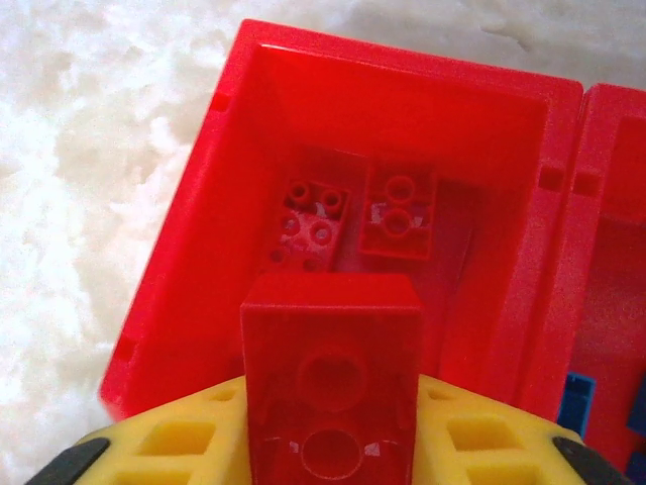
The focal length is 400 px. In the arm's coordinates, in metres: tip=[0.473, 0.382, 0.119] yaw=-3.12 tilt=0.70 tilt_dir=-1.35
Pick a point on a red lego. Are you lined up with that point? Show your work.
Red lego: at (332, 384)
Where the gripper would land if lowered vertically: (325, 396)
Offset right in the image ≈ 0.005 m
Offset up in the image ≈ 0.005 m
Image right, in the arm's axes = (cos(yaw), sin(yaw)) = (cos(-3.12), sin(-3.12)) = (-1.000, -0.022)
Image up, in the arm's axes = (-sin(yaw), cos(yaw)) = (0.022, -1.000)
Move = offset right × image right + offset up × image up = 0.005 × (-1.000, -0.022) + 0.005 × (0.022, -1.000) = (-0.005, -0.005) m
Target = tip + move = (0.473, 0.382) + (-0.005, -0.005) = (0.468, 0.377) m
Length of the move = √((-0.005)² + (-0.005)²) = 0.007 m
Lined up (within 0.02 m)? 0.007 < 0.02, so yes
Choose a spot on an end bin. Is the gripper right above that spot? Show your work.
End bin: at (203, 254)
Where the gripper would land if lowered vertically: (325, 396)
Offset right in the image ≈ -0.050 m
Offset up in the image ≈ 0.043 m
Image right, in the arm's axes = (cos(yaw), sin(yaw)) = (cos(-3.12), sin(-3.12)) = (-1.000, -0.022)
Image up, in the arm's axes = (-sin(yaw), cos(yaw)) = (0.022, -1.000)
Move = offset right × image right + offset up × image up = -0.050 × (-1.000, -0.022) + 0.043 × (0.022, -1.000) = (0.051, -0.042) m
Target = tip + move = (0.473, 0.382) + (0.051, -0.042) = (0.524, 0.340) m
Length of the move = √(0.051² + (-0.042)²) = 0.066 m
Lined up (within 0.02 m)? 0.066 ≥ 0.02, so no
